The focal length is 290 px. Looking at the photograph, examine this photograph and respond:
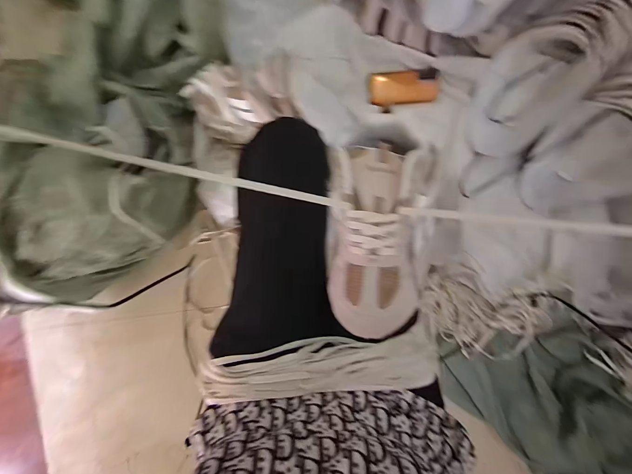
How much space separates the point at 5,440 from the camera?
0.810 meters

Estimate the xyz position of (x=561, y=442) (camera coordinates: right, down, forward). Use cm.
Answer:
(55.4, 46.3, 65.2)

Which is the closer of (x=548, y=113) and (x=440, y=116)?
(x=548, y=113)

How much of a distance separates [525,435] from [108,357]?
41.29 inches

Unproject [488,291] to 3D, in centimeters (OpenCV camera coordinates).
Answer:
(41.5, 13.1, 69.3)

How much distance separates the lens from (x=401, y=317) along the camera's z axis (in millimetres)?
345

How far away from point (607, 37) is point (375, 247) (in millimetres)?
614

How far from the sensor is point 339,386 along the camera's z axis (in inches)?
13.99

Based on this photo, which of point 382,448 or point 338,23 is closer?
point 382,448

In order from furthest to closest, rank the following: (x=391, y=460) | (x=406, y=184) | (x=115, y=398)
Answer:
(x=115, y=398) → (x=406, y=184) → (x=391, y=460)

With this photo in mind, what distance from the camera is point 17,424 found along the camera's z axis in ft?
2.694

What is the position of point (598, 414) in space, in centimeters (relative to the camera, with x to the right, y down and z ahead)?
(62.8, 39.5, 64.3)

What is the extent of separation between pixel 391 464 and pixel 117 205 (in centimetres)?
55.2

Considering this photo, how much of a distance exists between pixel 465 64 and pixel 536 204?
0.374 m

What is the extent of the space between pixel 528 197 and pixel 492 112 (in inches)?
8.81

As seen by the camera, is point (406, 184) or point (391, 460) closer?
point (391, 460)

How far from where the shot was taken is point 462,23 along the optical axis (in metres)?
0.588

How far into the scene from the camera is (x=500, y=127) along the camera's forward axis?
2.221 feet

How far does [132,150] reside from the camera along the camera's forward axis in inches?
21.99

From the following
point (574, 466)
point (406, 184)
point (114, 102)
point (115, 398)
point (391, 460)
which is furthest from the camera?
point (115, 398)

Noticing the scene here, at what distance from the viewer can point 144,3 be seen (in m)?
0.566

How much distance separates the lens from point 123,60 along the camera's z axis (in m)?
0.579

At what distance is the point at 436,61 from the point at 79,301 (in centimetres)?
99.6
